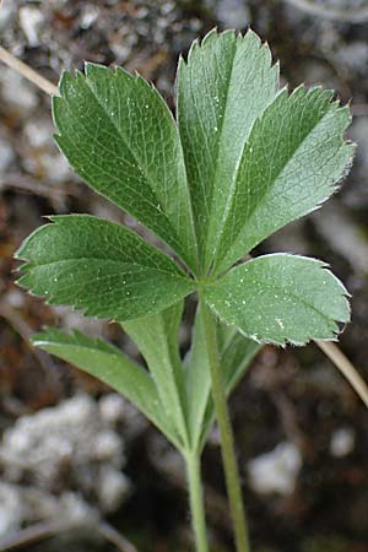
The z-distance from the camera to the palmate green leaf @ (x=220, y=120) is 0.14 metres.
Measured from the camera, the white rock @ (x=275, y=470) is 0.21 metres away.
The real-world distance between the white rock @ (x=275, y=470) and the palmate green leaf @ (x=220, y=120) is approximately 0.09 metres.
